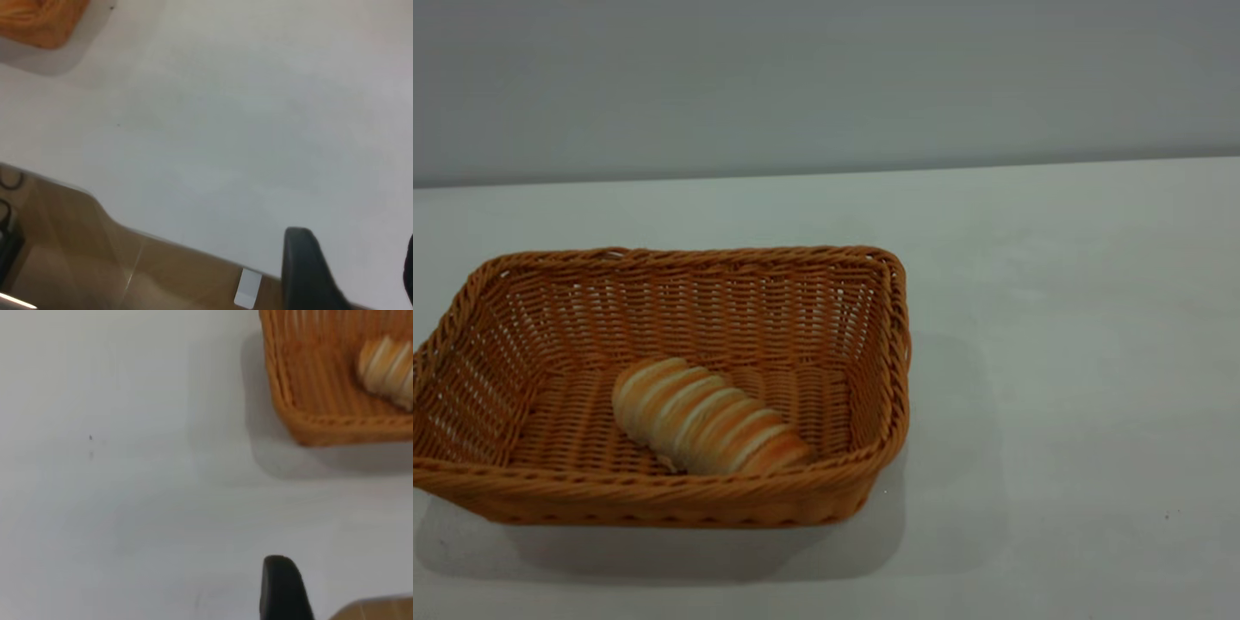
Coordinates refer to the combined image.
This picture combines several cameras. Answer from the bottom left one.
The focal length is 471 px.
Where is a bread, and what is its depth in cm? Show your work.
Location: (397, 366)
Endpoints: (391, 400), (404, 341)
Size in pixels = sqrt((404 - 391)^2 + (400 - 341)^2) = 60 px
Physical size: about 6.1 cm
Distance from the camera = focal length * physical size / size in pixels = 471 * 6.1 / 60 = 47.9 cm
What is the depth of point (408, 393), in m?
0.480
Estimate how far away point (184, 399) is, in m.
0.540
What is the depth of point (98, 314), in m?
0.602
